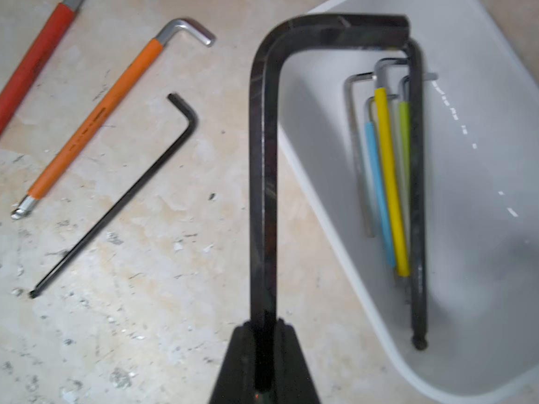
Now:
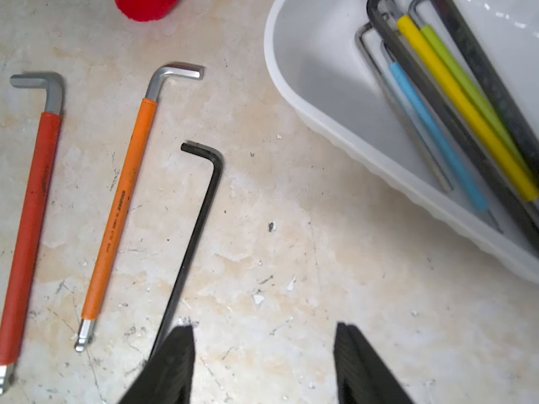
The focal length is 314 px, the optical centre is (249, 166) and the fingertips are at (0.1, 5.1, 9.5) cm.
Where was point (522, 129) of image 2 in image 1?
[420, 223]
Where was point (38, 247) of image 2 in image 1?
[11, 116]
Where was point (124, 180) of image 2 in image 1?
[108, 98]
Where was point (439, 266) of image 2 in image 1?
[323, 287]
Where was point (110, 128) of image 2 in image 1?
[115, 47]
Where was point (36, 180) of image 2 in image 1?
[32, 59]
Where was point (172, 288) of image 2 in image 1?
[112, 206]
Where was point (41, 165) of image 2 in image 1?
[40, 48]
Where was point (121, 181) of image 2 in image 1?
[105, 97]
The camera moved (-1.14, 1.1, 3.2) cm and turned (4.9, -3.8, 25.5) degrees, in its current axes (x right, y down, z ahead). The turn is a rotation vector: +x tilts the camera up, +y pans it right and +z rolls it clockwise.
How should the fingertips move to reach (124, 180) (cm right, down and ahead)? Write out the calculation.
Match in image 1: (108, 98)
Lens distortion: small
Corrected for the turn = (108, 98) rotated by (-4.9, 3.8, -25.5) degrees = (123, 186)
Parallax in y = 186 - 180 = 6 px, too small to triangulate
Depth by eye ≈ 23.4 cm
Right of the camera = (x - centre x) · depth / focal length = (124 - 249) · 23.4 / 314 = -9.3 cm
Down from the camera = (y - centre y) · depth / focal length = (180 - 166) · 23.4 / 314 = 1.0 cm
From the fingertips = (right, down, depth) - fingertips = (-9.3, 1.0, 23.4) - (0.1, 5.1, 9.5) = (-9.4, -4.1, 13.9) cm
Between the fingers? no
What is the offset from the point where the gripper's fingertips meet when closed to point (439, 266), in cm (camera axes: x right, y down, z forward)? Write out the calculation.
Match in image 1: (323, 287)
Lens distortion: small, but non-square pixels can throw off triangulation
Depth by eye ≈ 20.0 cm
Right of the camera ≈ 12.1 cm
Down from the camera ≈ 6.0 cm
From the fingertips = (right, down, depth) - fingertips = (12.1, 6.0, 20.0) - (0.1, 5.1, 9.5) = (12.0, 0.9, 10.5) cm
Between the fingers? no
